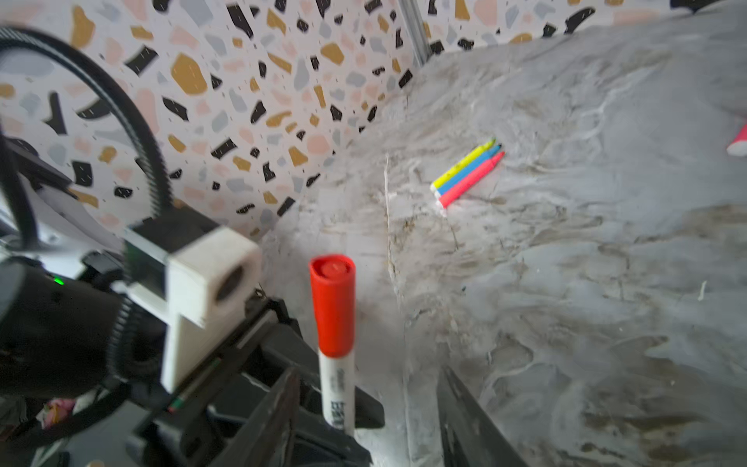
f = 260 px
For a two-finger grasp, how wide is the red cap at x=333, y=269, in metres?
0.015 m.
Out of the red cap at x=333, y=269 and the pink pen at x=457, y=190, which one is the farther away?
The pink pen.
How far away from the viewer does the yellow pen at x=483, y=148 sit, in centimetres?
40.8 cm.
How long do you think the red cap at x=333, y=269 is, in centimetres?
4.0 cm.
